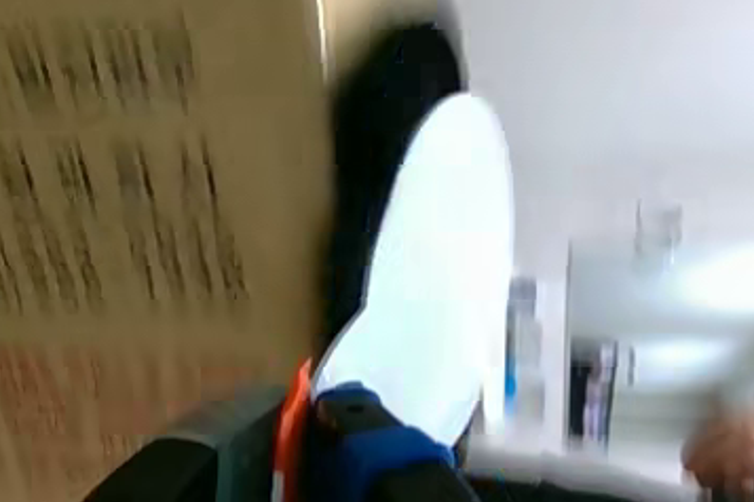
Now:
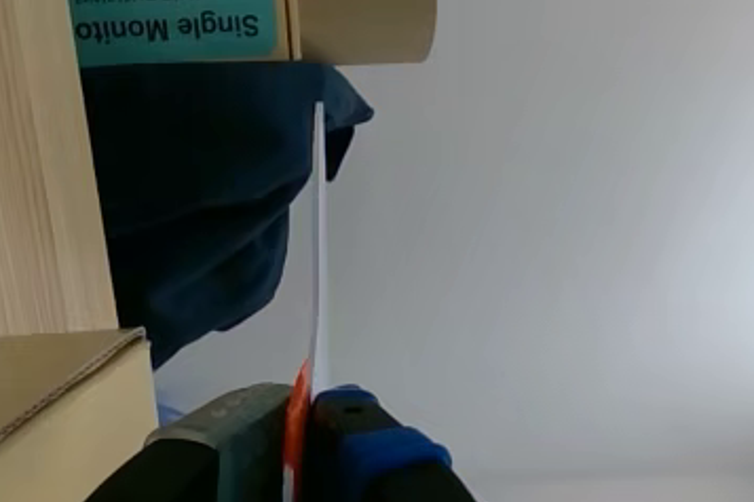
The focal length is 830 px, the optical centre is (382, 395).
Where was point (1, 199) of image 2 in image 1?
out of view
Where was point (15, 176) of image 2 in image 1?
out of view
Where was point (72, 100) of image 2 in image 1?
out of view
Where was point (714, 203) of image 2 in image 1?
out of view
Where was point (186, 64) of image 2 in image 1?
out of view
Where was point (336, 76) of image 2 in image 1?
out of view
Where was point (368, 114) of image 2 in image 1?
out of view
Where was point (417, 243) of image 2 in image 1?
out of view
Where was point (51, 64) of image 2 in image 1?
out of view
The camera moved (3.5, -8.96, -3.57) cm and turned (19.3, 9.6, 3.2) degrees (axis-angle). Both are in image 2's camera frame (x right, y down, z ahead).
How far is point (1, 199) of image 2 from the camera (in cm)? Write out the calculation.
Same point in image 1: out of view, so can't triangulate
Estimated depth: about 35.4 cm
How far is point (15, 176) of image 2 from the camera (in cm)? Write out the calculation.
Same point in image 1: out of view, so can't triangulate
Estimated depth: about 36.8 cm
